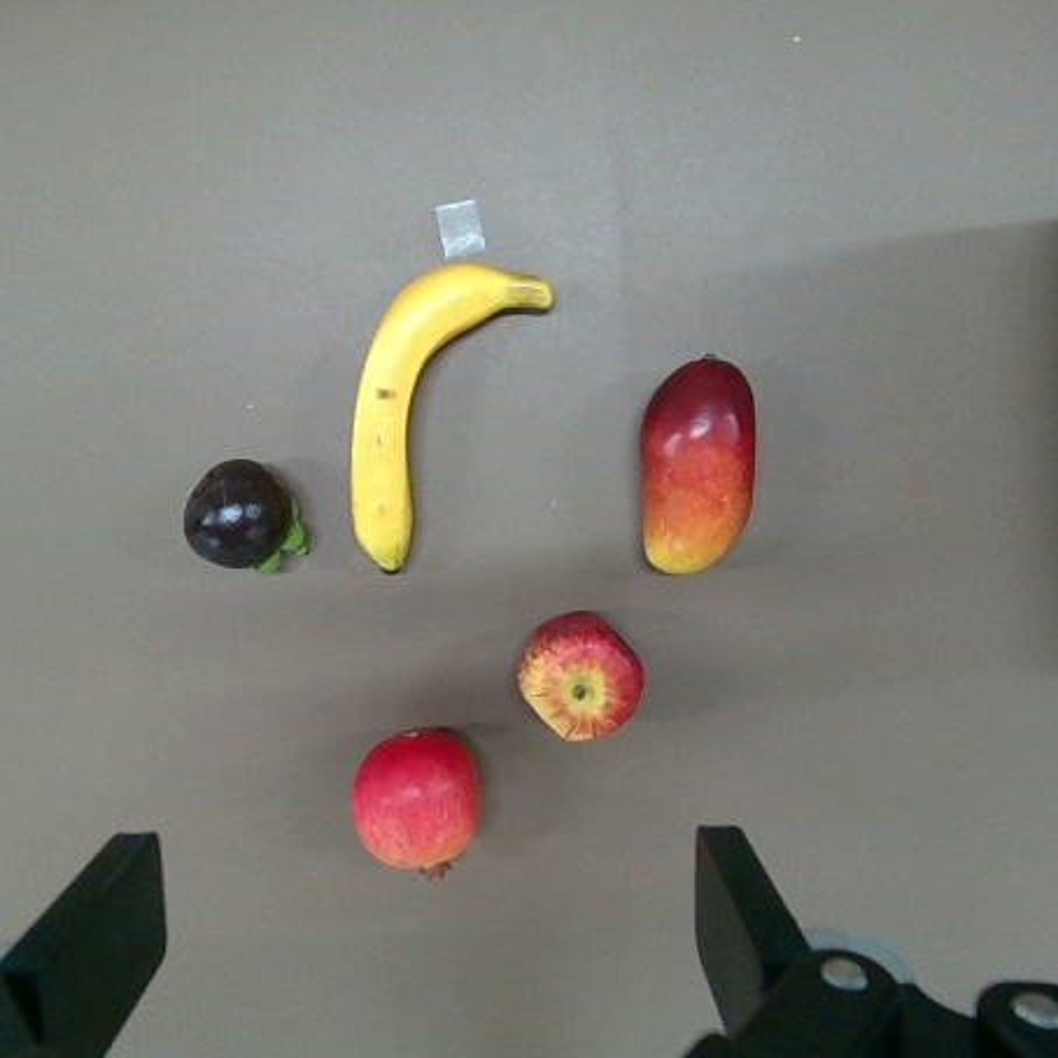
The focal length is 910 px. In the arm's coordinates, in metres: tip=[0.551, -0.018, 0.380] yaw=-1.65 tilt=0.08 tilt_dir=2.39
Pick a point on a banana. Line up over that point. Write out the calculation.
Banana: at (399, 406)
Going straight down, the gripper lands at: (507, 514)
Gap right in the picture ~ -0.058 m
Gap up in the picture ~ 0.068 m
Picture right, in the arm's axes = (cos(yaw), sin(yaw)) = (cos(-1.65), sin(-1.65)) = (-0.079, -0.997)
Picture up, in the arm's axes = (-sin(yaw), cos(yaw)) = (0.997, -0.079)
Move = gap right * picture right + gap up * picture up = -0.058 * (-0.079, -0.997) + 0.068 * (0.997, -0.079) = (0.072, 0.052) m
New position = tip + move = (0.551, -0.018) + (0.072, 0.052) = (0.623, 0.034) m
Distance to move = sqrt(0.072**2 + 0.052**2) = 0.089 m
Lined up to begin with (within 0.02 m)? 0.089 >= 0.02, so no
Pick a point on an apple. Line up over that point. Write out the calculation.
Apple: at (581, 676)
Going straight down, the gripper lands at: (507, 514)
Gap right in the picture ~ 0.042 m
Gap up in the picture ~ -0.082 m
Picture right, in the arm's axes = (cos(yaw), sin(yaw)) = (cos(-1.65), sin(-1.65)) = (-0.079, -0.997)
Picture up, in the arm's axes = (-sin(yaw), cos(yaw)) = (0.997, -0.079)
Move = gap right * picture right + gap up * picture up = 0.042 * (-0.079, -0.997) + (-0.082) * (0.997, -0.079) = (-0.085, -0.035) m
New position = tip + move = (0.551, -0.018) + (-0.085, -0.035) = (0.466, -0.053) m
Distance to move = sqrt((-0.085)**2 + (-0.035)**2) = 0.092 m
Lined up to begin with (within 0.02 m)? 0.092 >= 0.02, so no
